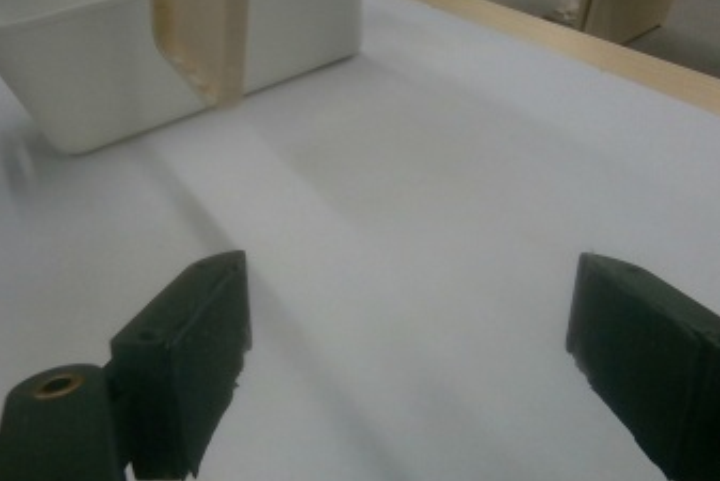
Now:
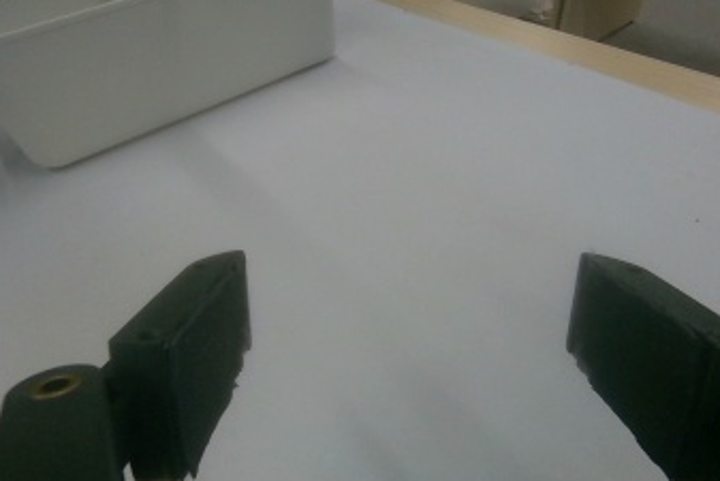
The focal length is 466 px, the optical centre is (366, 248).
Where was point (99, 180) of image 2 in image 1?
[119, 168]
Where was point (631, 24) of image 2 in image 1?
[657, 28]
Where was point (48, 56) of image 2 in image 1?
[74, 41]
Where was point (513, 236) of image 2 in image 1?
[538, 247]
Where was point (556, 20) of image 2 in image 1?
[581, 21]
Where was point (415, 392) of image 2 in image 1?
[433, 404]
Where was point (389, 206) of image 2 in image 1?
[412, 210]
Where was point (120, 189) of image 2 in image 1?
[140, 178]
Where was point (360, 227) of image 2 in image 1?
[381, 230]
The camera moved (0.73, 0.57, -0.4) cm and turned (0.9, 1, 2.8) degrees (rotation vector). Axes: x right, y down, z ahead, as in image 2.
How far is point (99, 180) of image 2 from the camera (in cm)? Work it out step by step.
Same point in image 1: (119, 168)
Lens distortion: small
Corrected for the turn = (119, 168) rotated by (-0.9, -1, -2.8) degrees = (106, 187)
Parallax in x = 106 - 99 = 7 px, too small to triangulate
Depth ≈ 32.1 cm
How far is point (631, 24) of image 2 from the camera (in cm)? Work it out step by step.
Same point in image 1: (657, 28)
Lens distortion: small
Corrected for the turn = (657, 28) rotated by (-0.9, -1, -2.8) degrees = (633, 26)
Parallax in x = 633 - 631 = 2 px, too small to triangulate
Depth ≈ 197.8 cm
